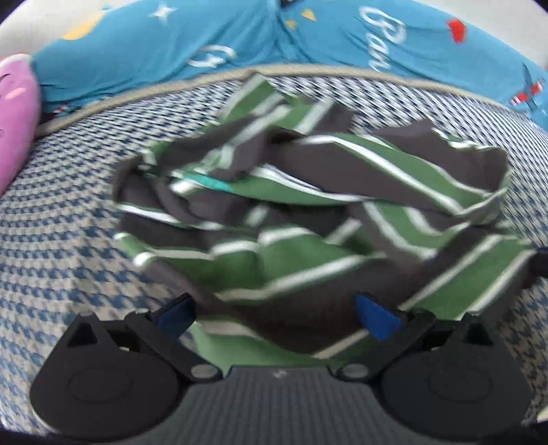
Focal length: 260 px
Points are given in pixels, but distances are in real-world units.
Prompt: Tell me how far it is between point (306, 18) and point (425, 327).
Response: 430 millimetres

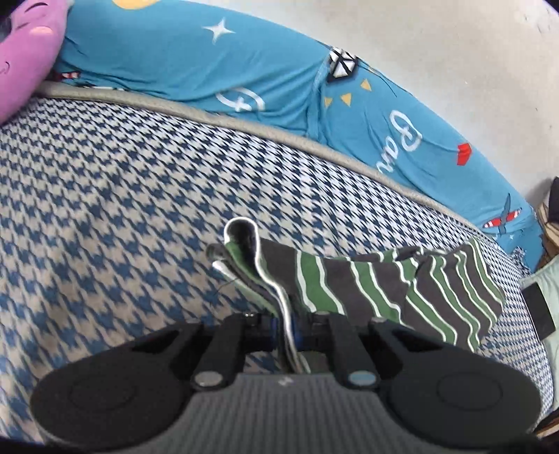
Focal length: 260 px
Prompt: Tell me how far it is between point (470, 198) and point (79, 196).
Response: 727 millimetres

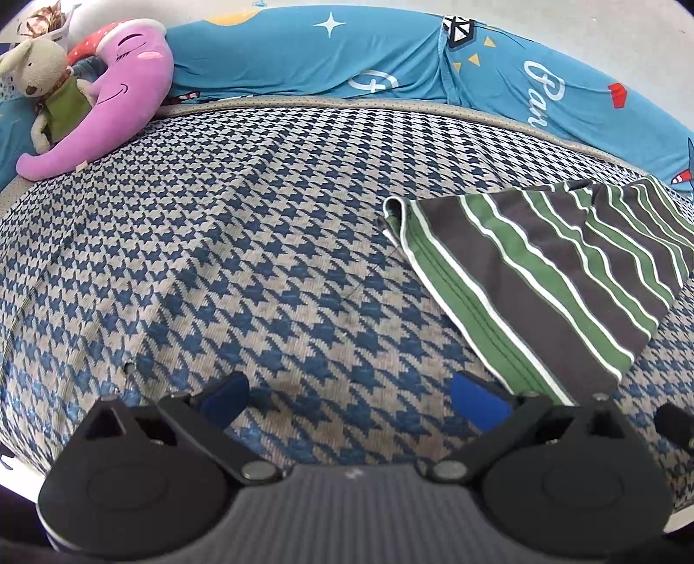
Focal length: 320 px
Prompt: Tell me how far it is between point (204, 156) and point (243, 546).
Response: 378 millimetres

